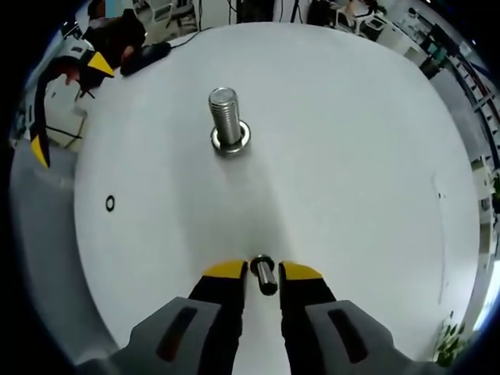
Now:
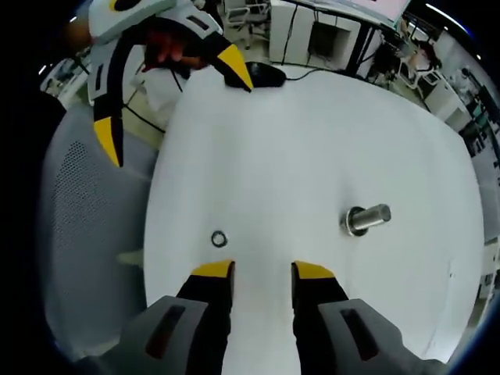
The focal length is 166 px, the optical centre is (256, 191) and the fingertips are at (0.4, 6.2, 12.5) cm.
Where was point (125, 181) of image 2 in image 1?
[56, 187]
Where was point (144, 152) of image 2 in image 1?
[66, 157]
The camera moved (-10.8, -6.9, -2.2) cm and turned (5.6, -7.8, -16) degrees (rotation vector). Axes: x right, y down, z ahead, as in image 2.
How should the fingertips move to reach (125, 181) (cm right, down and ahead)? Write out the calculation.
In image 1: (56, 187)
Lens distortion: too large to triangulate
Estimated depth: about 17.4 cm
Right of the camera: about -17.8 cm
Down from the camera: about -1.3 cm
Offset = (right, down, depth) - fingertips = (-17.8, -1.3, 17.4) - (0.4, 6.2, 12.5) = (-18.2, -7.5, 4.9) cm
Between the fingers? no
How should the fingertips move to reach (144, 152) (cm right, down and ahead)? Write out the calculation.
In image 1: (66, 157)
Lens distortion: too large to triangulate
Estimated depth: about 20.2 cm
Right of the camera: about -16.8 cm
Down from the camera: about -5.7 cm
Offset = (right, down, depth) - fingertips = (-16.8, -5.7, 20.2) - (0.4, 6.2, 12.5) = (-17.2, -11.9, 7.7) cm
Between the fingers? no
